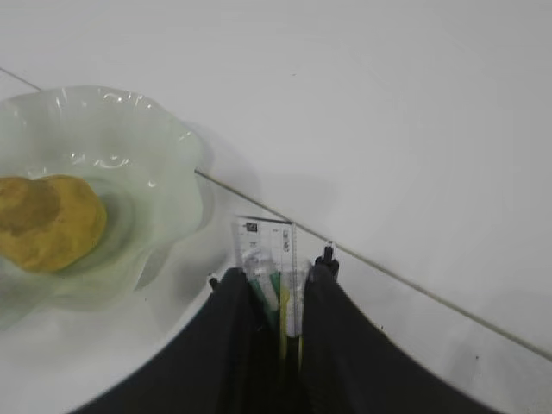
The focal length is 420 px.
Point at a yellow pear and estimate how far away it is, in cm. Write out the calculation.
Position in the image: (53, 216)
Edge pixels: (53, 176), (53, 271)
Size in the image = 271 − 176 = 95 px
Real size ≈ 6.8 cm
Distance from the camera = focal length × real size ÷ size in the image = 420 × 6.8 ÷ 95 = 30.1 cm
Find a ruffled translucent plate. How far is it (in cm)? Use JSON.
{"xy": [108, 137], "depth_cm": 38.3}
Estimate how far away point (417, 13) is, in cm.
54.8
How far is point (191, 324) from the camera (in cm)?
8.5
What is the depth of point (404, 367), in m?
0.07
